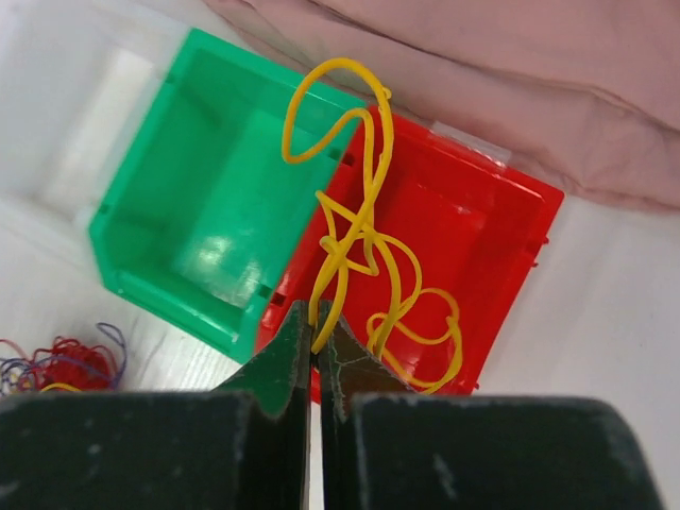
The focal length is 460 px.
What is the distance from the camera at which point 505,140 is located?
0.317 m

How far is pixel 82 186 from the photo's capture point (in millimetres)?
355

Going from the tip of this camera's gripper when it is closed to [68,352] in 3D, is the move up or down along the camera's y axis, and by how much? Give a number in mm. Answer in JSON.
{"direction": "down", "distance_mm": 52}

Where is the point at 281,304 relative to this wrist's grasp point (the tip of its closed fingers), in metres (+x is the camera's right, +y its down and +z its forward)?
(-0.026, 0.011, 0.112)

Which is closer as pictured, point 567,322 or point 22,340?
point 567,322

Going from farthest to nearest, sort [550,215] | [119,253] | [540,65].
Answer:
[540,65] → [119,253] → [550,215]

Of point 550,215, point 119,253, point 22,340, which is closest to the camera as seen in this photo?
point 550,215

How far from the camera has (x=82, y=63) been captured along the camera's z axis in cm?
34.5

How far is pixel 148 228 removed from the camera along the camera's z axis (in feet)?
1.028

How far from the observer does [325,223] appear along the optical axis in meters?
0.261

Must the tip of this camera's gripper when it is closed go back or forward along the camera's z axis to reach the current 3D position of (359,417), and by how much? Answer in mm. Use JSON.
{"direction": "back", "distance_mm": 116}

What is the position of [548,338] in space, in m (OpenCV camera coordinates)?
(0.143, 0.057, 0.321)

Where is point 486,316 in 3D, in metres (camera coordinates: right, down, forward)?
(0.080, 0.034, 0.256)

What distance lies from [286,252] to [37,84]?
0.230 meters

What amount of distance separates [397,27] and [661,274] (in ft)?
0.812

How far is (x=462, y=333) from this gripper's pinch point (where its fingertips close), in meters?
0.151

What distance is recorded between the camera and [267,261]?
0.338 m

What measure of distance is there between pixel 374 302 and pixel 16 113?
28.6 cm

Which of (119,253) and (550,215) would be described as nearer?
(550,215)

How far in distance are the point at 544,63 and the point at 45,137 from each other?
1.212 feet

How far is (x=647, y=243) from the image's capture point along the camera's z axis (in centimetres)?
32.1

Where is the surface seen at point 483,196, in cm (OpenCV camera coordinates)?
(8.9, -3.7, 28.9)

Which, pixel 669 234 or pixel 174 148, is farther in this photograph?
pixel 669 234

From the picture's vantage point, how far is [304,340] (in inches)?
4.13

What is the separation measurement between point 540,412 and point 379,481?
13 millimetres

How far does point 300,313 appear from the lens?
0.415 feet

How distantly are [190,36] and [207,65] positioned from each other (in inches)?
0.73
